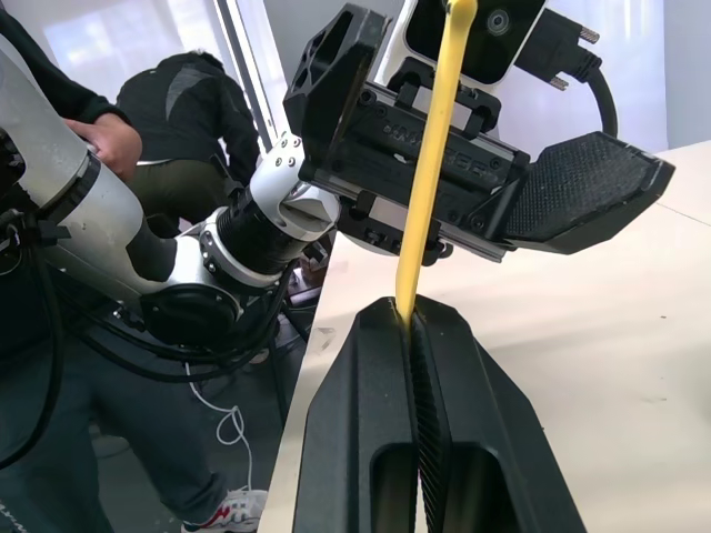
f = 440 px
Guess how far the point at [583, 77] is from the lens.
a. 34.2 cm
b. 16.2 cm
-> b. 16.2 cm
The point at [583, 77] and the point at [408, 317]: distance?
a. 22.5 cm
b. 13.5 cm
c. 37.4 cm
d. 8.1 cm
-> b. 13.5 cm
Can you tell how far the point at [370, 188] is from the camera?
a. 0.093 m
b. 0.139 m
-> b. 0.139 m
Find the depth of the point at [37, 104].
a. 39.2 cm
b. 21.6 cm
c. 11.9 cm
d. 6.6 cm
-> b. 21.6 cm
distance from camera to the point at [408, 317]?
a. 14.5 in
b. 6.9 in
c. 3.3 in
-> c. 3.3 in
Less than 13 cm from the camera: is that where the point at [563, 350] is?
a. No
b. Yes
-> a. No
